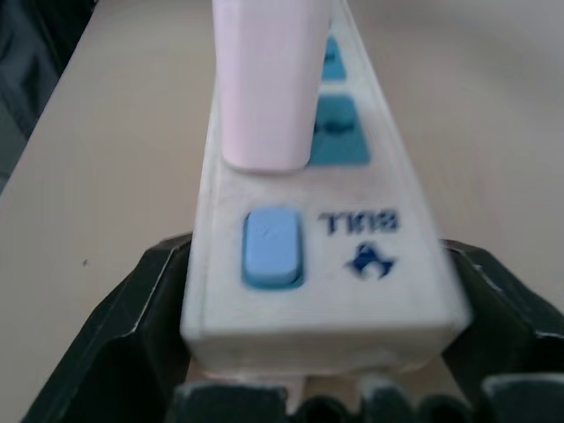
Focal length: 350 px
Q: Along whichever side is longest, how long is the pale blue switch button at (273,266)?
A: 0.018m
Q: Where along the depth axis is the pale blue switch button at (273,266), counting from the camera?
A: 0.069m
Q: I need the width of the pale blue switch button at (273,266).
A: 0.012m
